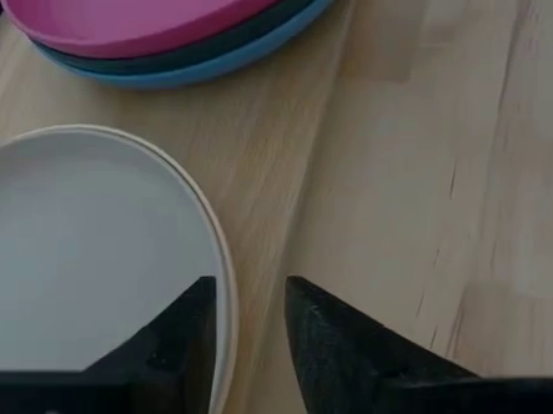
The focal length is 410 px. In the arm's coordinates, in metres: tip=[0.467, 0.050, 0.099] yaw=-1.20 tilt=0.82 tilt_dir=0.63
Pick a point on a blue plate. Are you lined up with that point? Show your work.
Blue plate: pixel (182, 76)
Where the gripper would land if lowered vertically: (294, 349)
Offset right in the image ~ -0.034 m
Offset up in the image ~ 0.113 m
Image right, in the arm's axes = (cos(yaw), sin(yaw)) = (cos(-1.20), sin(-1.20)) = (0.362, -0.932)
Image up, in the arm's axes = (-sin(yaw), cos(yaw)) = (0.932, 0.362)
Move = offset right * image right + offset up * image up = -0.034 * (0.362, -0.932) + 0.113 * (0.932, 0.362) = (0.093, 0.073) m
Target = tip + move = (0.467, 0.050) + (0.093, 0.073) = (0.560, 0.123) m
Distance to move = sqrt(0.093**2 + 0.073**2) = 0.118 m
Lined up (within 0.02 m)? 0.118 >= 0.02, so no
